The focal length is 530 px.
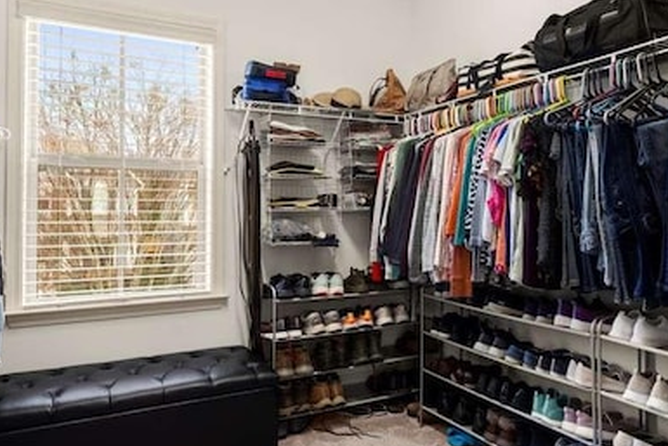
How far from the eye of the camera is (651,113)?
1.87m

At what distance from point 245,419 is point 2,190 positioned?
1.65 meters

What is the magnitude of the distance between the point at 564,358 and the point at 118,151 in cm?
251

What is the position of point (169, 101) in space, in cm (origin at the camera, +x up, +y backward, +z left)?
(69, -309, 93)

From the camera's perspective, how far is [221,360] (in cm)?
280

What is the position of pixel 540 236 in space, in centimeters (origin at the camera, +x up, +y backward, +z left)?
(-5, -202, -82)

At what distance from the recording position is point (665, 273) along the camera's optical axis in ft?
5.23

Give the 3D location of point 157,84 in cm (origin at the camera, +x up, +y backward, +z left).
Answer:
(78, -306, 99)

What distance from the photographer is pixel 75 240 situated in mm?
2889

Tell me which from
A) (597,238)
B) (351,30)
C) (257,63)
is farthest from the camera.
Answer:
(351,30)

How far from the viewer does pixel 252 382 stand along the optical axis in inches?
101

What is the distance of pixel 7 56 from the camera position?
8.95 feet

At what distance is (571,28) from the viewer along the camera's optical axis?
216 centimetres

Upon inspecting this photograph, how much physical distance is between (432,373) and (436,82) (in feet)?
5.68

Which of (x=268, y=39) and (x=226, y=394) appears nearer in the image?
(x=226, y=394)

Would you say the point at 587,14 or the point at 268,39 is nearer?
the point at 587,14

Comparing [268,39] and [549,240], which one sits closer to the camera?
[549,240]

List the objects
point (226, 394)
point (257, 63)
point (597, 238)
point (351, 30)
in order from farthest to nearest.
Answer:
point (351, 30) → point (257, 63) → point (226, 394) → point (597, 238)

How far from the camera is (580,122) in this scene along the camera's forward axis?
76.4 inches

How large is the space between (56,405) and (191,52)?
1.99m

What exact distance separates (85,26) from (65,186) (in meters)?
0.85

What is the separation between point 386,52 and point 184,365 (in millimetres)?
2441

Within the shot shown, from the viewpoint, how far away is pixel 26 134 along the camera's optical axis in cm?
277
